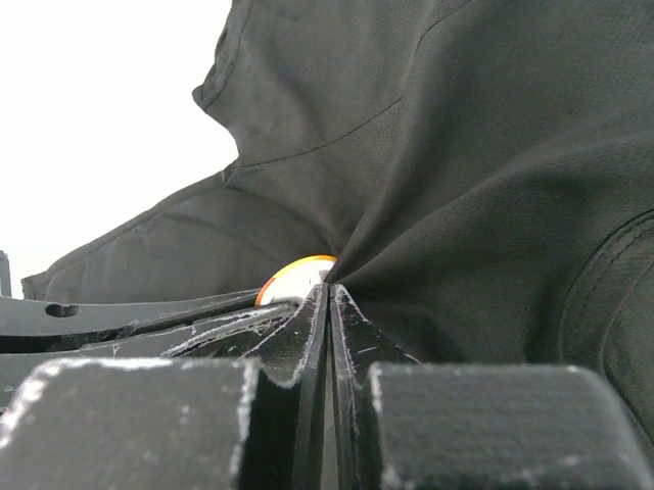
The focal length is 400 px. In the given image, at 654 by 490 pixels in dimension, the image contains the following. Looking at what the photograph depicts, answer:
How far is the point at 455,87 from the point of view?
131 millimetres

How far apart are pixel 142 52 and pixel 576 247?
283 millimetres

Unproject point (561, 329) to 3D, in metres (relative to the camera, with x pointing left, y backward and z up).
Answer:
(-0.071, -0.122, -0.025)

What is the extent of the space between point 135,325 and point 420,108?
0.118 metres

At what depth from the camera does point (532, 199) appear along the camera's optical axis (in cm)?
11.7

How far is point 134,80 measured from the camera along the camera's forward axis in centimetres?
27.5

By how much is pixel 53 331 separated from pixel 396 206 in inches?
4.56

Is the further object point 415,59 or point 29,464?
point 415,59

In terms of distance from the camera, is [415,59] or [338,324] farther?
[415,59]

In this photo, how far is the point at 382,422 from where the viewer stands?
0.033m

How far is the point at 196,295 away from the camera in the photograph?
9.30 inches

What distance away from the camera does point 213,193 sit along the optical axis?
0.733 feet

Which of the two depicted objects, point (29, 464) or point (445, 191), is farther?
point (445, 191)

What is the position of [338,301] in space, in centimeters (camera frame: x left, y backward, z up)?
(-0.2, -12.2, -1.6)

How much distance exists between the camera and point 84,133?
325 mm

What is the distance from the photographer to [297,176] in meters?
0.177

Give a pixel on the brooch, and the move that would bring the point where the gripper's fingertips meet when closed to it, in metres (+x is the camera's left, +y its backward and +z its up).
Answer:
(291, 279), offset (0.013, 0.007, 0.006)

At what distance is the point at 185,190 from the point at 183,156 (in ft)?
0.073
